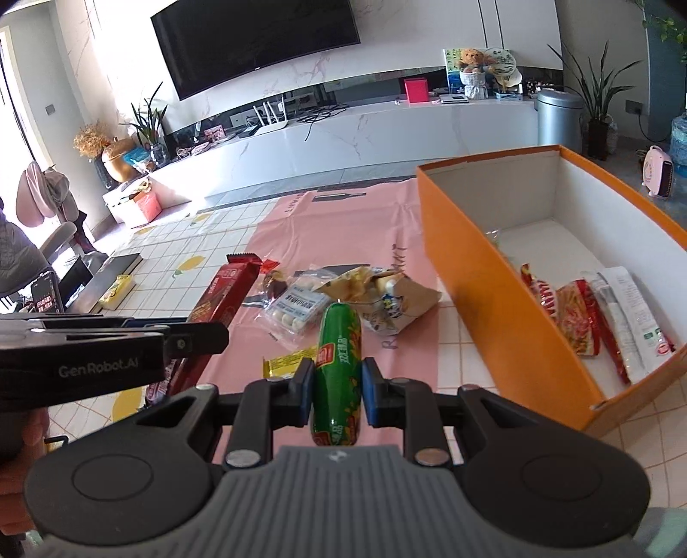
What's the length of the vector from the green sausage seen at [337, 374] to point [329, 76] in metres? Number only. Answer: 1.91
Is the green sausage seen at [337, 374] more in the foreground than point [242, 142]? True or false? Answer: true
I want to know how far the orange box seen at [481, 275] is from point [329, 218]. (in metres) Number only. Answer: 0.30
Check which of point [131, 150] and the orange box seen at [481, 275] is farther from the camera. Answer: point [131, 150]
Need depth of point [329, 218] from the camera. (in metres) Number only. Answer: 0.49
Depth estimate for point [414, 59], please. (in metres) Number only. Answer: 1.41
